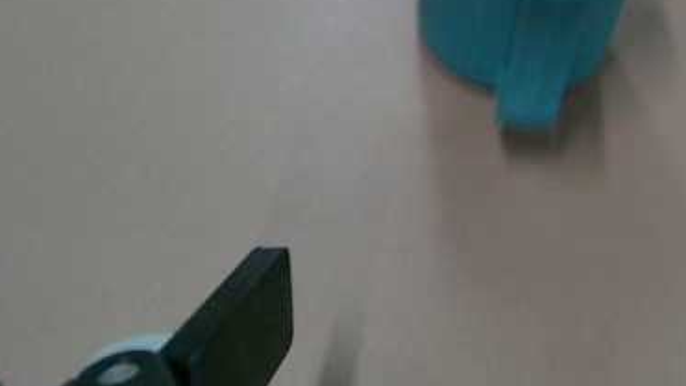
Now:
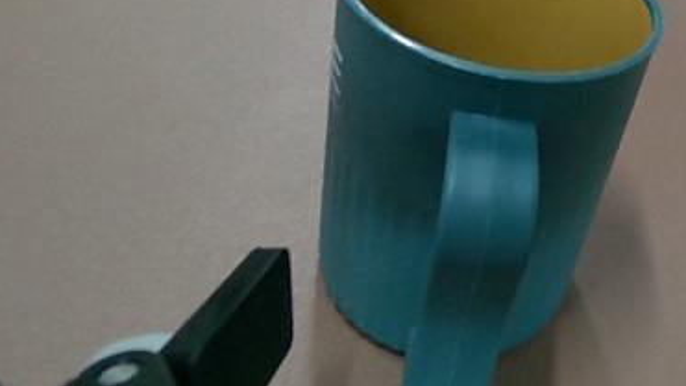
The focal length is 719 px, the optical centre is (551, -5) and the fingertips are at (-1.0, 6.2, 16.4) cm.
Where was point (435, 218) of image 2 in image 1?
out of view
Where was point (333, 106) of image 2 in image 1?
out of view
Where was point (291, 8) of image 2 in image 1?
out of view
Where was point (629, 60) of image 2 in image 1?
out of view
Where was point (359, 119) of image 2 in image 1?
out of view
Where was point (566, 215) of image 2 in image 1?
out of view
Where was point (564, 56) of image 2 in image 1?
out of view
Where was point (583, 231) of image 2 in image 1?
out of view
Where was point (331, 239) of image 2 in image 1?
[434, 5]
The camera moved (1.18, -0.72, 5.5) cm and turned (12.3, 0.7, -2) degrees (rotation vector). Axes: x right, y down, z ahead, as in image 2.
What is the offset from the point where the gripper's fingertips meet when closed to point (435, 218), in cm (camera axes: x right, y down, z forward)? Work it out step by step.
Same point in image 1: out of view, so can't triangulate
Depth by eye ≈ 15.6 cm
Right of the camera = (x - centre x) * depth / focal length = (435 - 551) * 15.6 / 719 = -2.5 cm
Down from the camera = (y - centre y) * depth / focal length = (218 - (-5)) * 15.6 / 719 = 4.8 cm
Offset = (right, down, depth) - fingertips = (-2.5, 4.8, 15.6) - (-1.0, 6.2, 16.4) = (-1.5, -1.4, -0.8) cm
If I closed now, would that point be between the fingertips? maybe
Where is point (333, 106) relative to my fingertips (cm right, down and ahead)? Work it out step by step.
Same point in image 1: out of view, so can't triangulate
Depth by eye ≈ 17.3 cm
Right of the camera = (x - centre x) * depth / focal length = (333 - 551) * 17.3 / 719 = -5.2 cm
Down from the camera = (y - centre y) * depth / focal length = (106 - (-5)) * 17.3 / 719 = 2.7 cm
Offset = (right, down, depth) - fingertips = (-5.2, 2.7, 17.3) - (-1.0, 6.2, 16.4) = (-4.2, -3.5, 0.9) cm
If I closed now, would that point be between the fingertips? no
